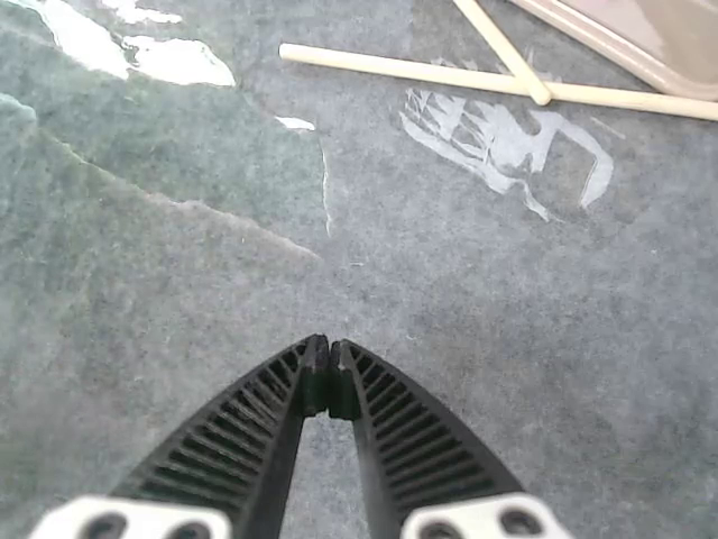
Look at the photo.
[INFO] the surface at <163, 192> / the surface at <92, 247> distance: 3 cm
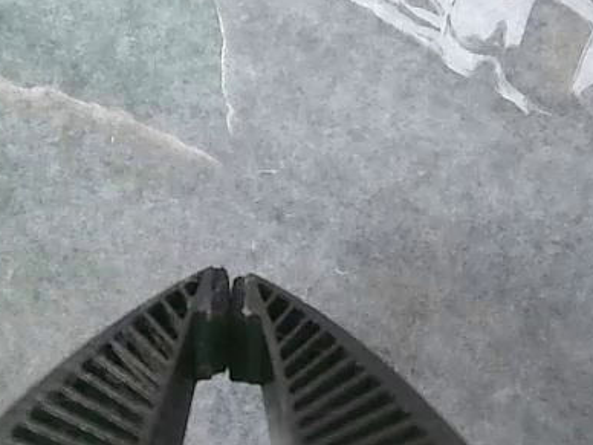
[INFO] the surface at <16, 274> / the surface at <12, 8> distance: 7 cm
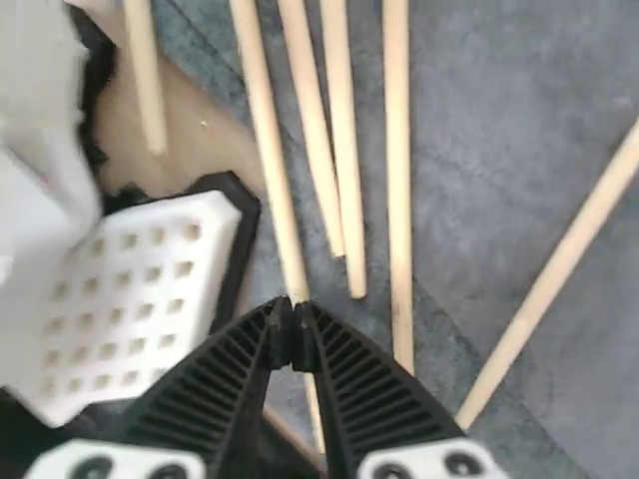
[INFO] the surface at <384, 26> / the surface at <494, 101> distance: 3 cm
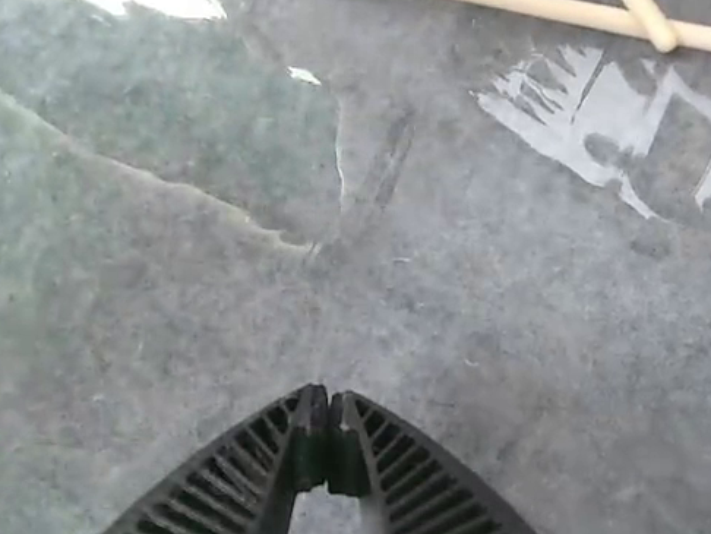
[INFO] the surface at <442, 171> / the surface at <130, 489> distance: 11 cm
